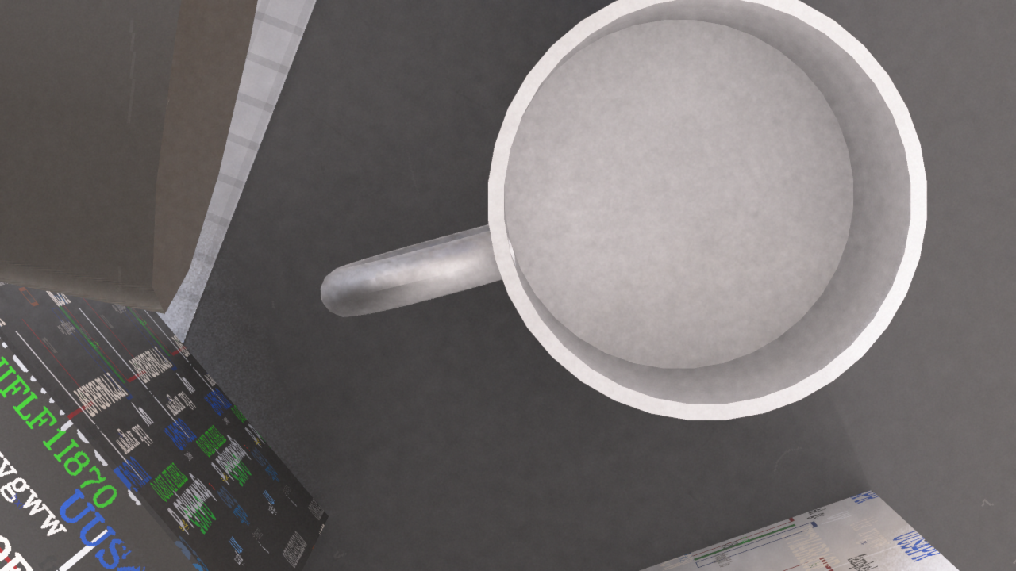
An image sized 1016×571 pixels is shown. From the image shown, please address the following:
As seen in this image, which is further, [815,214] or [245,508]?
[815,214]

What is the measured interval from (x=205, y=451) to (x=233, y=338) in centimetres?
8.4

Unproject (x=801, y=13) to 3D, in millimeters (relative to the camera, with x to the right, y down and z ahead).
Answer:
(55, -51, 557)

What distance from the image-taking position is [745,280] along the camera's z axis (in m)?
0.653

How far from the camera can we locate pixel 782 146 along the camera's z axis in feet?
2.137

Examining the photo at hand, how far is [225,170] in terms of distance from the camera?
65.5cm

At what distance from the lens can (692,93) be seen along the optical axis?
2.136 ft

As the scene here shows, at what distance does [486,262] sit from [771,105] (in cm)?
10.6

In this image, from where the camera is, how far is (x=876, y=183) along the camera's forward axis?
2.003ft

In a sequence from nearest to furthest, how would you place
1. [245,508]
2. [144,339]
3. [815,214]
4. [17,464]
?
[17,464]
[245,508]
[144,339]
[815,214]

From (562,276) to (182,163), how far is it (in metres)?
0.333

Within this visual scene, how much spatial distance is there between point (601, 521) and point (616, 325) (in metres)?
0.044

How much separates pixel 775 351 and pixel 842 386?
0.033 metres

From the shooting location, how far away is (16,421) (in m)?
0.485

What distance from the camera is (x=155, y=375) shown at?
1.938ft

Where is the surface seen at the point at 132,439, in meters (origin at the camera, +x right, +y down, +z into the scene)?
(-0.065, 0.027, 0.517)

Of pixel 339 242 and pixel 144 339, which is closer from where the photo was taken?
pixel 144 339

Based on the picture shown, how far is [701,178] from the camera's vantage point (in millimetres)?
652

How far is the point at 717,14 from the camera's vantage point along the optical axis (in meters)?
0.615

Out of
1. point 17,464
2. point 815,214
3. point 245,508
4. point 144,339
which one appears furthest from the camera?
point 815,214

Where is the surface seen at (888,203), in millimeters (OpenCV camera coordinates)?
(76, -16, 591)

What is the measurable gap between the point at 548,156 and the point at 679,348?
51 mm
